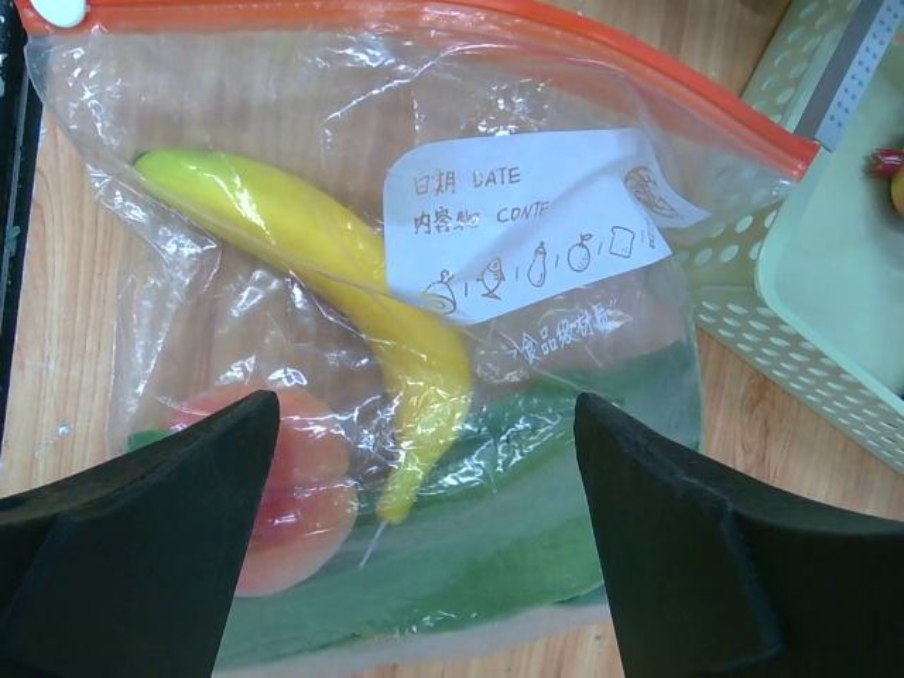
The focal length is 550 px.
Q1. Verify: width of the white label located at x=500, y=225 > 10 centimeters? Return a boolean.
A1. False

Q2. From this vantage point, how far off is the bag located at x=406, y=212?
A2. About 15.0 centimeters from the camera.

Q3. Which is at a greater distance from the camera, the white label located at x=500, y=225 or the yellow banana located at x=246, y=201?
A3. The yellow banana, it's more distant.

